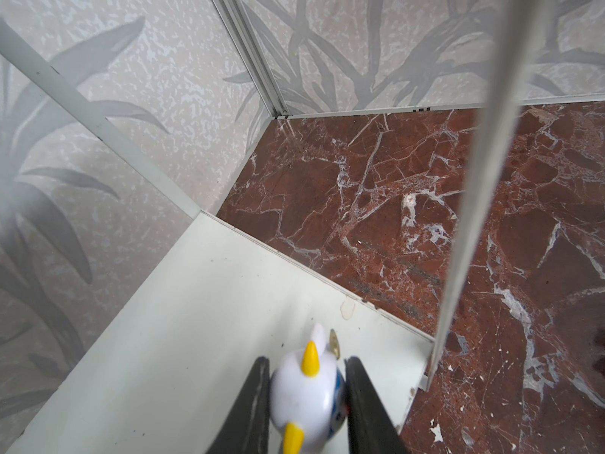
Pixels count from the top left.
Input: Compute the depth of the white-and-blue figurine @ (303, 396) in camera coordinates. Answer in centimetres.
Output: I'd estimate 8.1 cm.
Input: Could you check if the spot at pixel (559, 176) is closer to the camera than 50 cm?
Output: yes
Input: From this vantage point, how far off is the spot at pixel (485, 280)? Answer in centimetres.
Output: That's 26.1 cm.
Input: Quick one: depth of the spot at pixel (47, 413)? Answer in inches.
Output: Approximately 6.9 in.
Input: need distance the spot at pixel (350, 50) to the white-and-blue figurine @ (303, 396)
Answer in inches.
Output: approx 20.8 in
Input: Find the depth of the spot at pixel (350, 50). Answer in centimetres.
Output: Depth: 46.4 cm.
